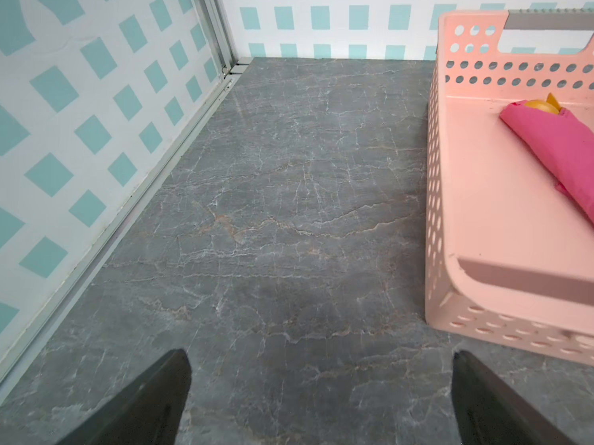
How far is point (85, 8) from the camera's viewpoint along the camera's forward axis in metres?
0.288

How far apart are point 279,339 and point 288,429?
49mm

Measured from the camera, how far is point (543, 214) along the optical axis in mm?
206

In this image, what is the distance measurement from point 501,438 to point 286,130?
1.014ft

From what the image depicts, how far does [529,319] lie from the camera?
0.100m

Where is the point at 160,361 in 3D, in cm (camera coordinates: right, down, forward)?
(-4.2, 4.0, 8.8)

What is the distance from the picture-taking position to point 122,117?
343 millimetres

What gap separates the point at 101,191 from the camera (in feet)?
1.091

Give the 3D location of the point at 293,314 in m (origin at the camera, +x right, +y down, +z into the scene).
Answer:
(-0.001, 0.064, 0.200)

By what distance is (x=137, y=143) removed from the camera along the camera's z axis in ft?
1.202

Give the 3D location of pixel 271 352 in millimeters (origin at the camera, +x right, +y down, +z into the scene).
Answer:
(-16, 84, 189)

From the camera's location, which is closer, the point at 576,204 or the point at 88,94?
the point at 576,204

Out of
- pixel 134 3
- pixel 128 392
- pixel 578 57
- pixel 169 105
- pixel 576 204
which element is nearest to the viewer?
pixel 128 392

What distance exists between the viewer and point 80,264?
29.8 centimetres

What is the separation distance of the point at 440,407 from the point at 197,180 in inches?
11.05

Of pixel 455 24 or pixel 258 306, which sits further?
pixel 455 24

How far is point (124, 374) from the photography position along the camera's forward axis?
0.650ft

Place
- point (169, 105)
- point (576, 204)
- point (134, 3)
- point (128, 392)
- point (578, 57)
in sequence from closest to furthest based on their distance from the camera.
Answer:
1. point (128, 392)
2. point (576, 204)
3. point (578, 57)
4. point (134, 3)
5. point (169, 105)

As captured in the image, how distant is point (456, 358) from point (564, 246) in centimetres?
18.3

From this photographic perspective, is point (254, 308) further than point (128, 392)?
Yes

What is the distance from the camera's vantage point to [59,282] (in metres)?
0.305

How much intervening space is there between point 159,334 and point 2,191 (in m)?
0.189

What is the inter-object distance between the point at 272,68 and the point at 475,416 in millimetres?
447
